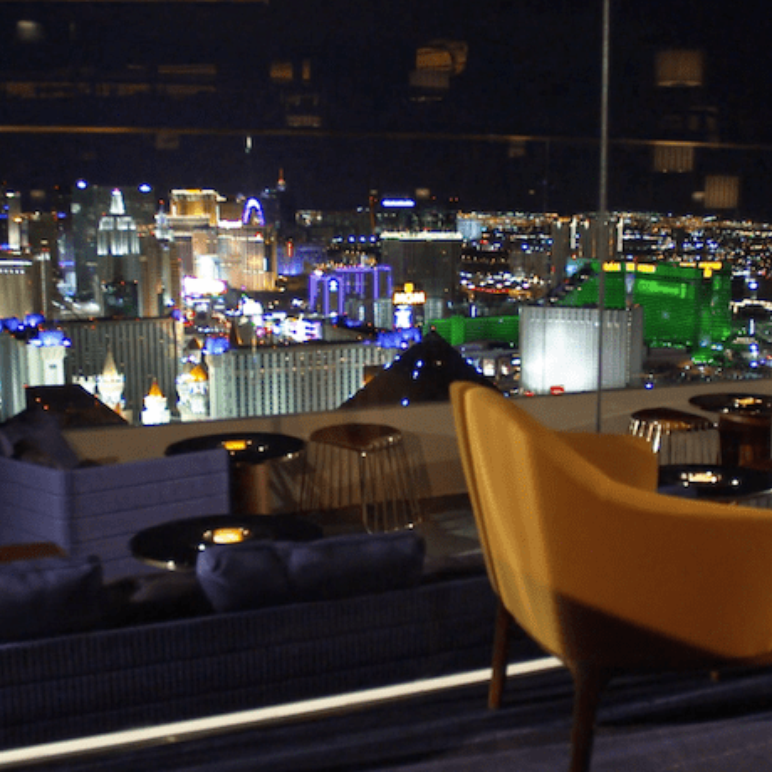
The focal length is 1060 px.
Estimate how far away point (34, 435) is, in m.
4.44
